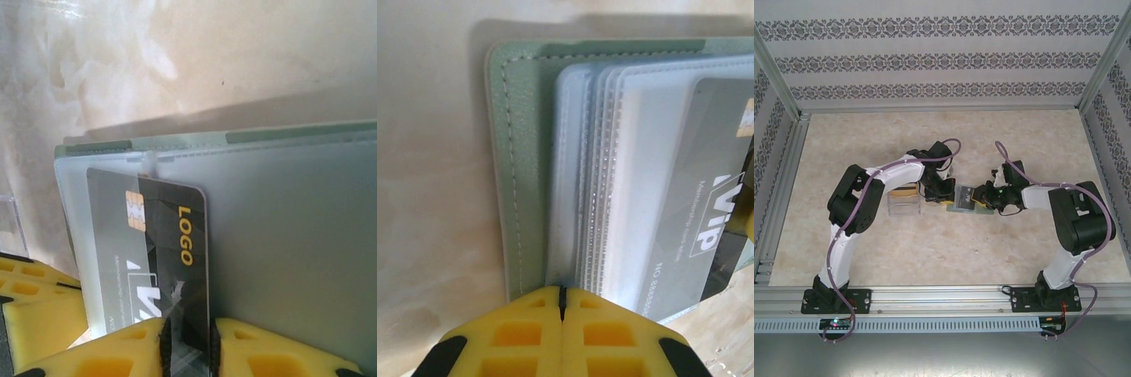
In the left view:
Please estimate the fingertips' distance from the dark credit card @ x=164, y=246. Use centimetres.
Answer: Roughly 2.6 centimetres.
